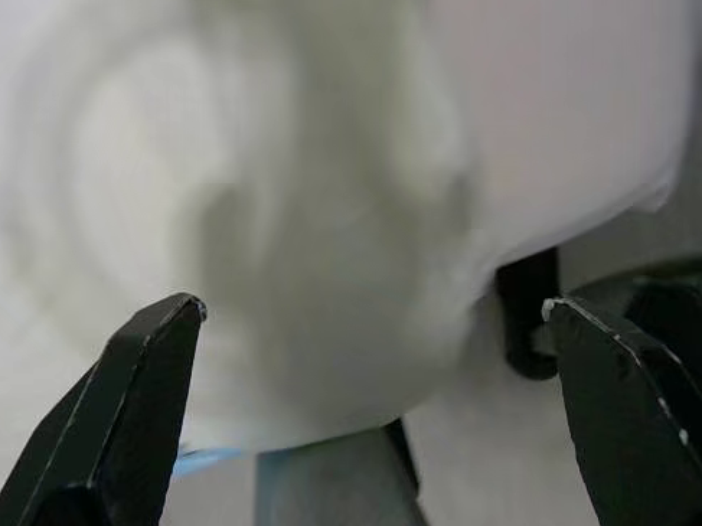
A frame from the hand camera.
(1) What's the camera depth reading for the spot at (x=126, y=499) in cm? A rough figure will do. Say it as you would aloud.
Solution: Seven centimetres
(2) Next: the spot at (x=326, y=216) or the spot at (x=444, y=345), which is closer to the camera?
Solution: The spot at (x=326, y=216)
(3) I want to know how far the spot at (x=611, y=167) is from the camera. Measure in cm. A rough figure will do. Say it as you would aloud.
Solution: Twenty-seven centimetres
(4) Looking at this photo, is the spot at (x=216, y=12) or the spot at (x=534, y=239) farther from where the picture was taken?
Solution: The spot at (x=534, y=239)
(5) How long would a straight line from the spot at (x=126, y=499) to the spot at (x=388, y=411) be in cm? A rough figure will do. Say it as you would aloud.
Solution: Eighteen centimetres
